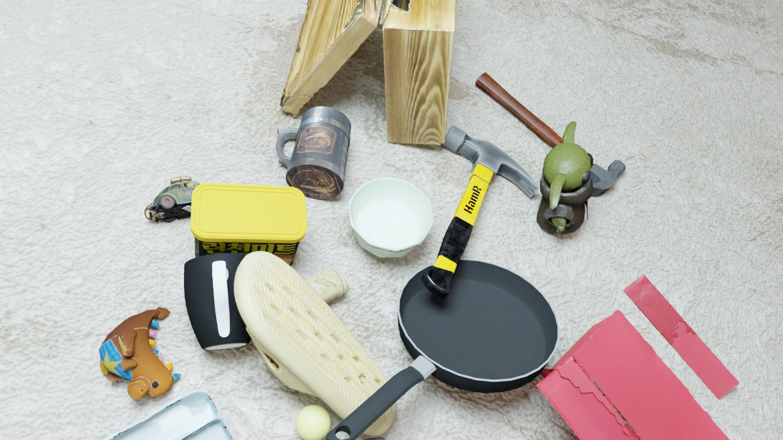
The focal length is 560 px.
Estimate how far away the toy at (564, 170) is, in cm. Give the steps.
Edge pixels: (573, 121), (561, 233)
Actual size across the view ≈ 17.2 cm
Size in pixels = sqrt((573 - 561)^2 + (233 - 121)^2) = 113 px
Distance = focal length * actual size / size in pixels = 560 * 17.2 / 113 = 85.2 cm
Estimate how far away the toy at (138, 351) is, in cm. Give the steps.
Edge pixels: (139, 313), (139, 400)
Actual size across the view ≈ 9.8 cm
Size in pixels = 400 - 313 = 87 px
Distance = focal length * actual size / size in pixels = 560 * 9.8 / 87 = 63.1 cm
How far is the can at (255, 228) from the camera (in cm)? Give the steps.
Edge pixels: (190, 219), (306, 225)
Actual size across the view ≈ 14.5 cm
Size in pixels = sqrt((306 - 190)^2 + (225 - 219)^2) = 116 px
Distance = focal length * actual size / size in pixels = 560 * 14.5 / 116 = 70.0 cm
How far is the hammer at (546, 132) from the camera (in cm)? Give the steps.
Edge pixels: (483, 73), (607, 190)
Actual size across the view ≈ 30.1 cm
Size in pixels = sqrt((607 - 483)^2 + (190 - 73)^2) = 170 px
Distance = focal length * actual size / size in pixels = 560 * 30.1 / 170 = 99.2 cm
